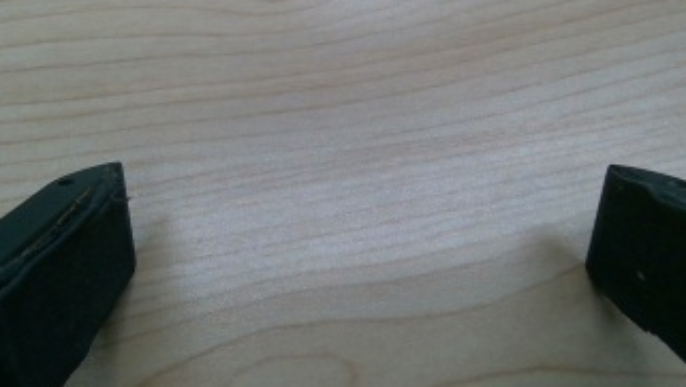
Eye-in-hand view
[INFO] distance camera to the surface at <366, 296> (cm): 9.7
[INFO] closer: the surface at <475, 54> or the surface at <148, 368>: surface at <148, 368>
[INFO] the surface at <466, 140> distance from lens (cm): 11.1
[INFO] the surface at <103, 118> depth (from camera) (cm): 10.8
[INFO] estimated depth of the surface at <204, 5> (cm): 12.2
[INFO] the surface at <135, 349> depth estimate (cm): 9.1
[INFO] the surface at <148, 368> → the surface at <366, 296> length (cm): 4.6
